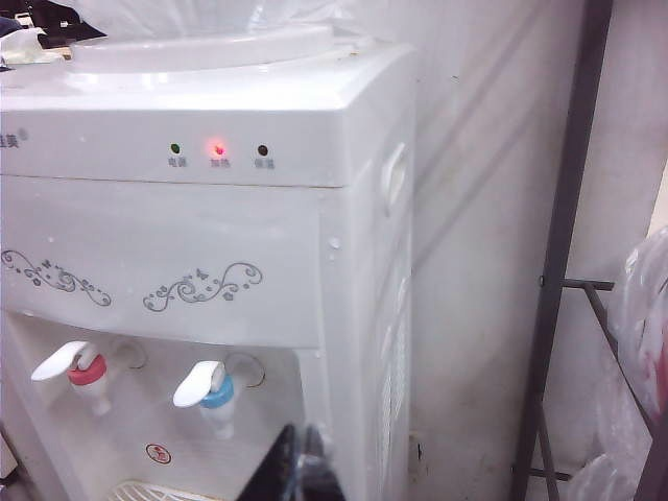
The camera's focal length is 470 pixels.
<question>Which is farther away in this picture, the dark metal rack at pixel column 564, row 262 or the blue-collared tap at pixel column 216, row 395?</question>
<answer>I'd go with the dark metal rack.</answer>
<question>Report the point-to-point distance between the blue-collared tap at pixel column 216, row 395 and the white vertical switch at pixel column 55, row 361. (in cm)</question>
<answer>It comes to 11.1 centimeters.</answer>
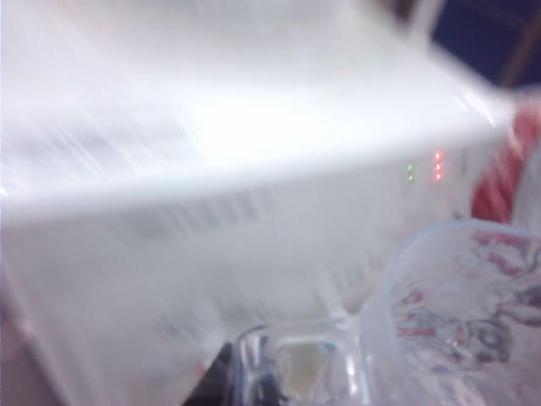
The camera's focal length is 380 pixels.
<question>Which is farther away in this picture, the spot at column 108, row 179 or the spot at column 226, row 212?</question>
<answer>I'd go with the spot at column 226, row 212.</answer>
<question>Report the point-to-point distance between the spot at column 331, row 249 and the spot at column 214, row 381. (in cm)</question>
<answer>It comes to 16.2 centimeters.</answer>
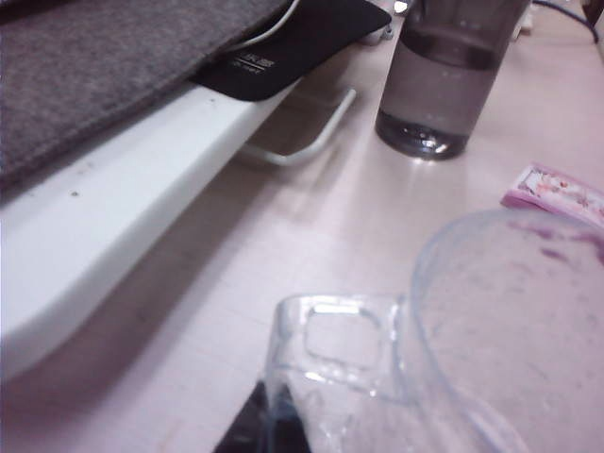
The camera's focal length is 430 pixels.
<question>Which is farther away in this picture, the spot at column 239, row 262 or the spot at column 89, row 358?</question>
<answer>I'd go with the spot at column 239, row 262.</answer>
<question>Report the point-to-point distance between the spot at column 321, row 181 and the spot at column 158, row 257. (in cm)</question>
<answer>It comes to 11.2 centimeters.</answer>
